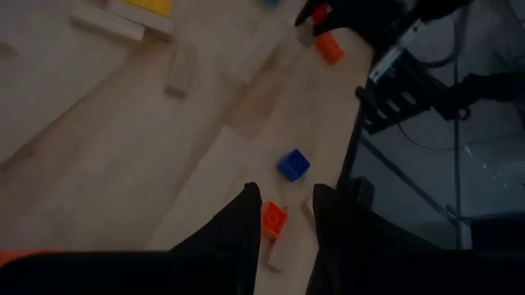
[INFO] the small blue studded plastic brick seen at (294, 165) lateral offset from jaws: right by 0.029 metres
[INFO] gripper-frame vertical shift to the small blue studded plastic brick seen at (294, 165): down by 0.087 metres
